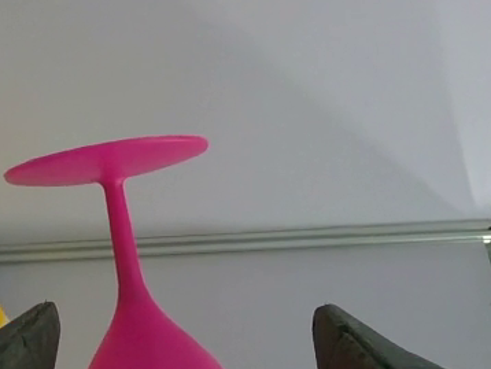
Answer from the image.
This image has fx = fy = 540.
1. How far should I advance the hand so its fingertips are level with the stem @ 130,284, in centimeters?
approximately 2.8 cm
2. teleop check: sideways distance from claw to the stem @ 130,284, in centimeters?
1.9 cm left
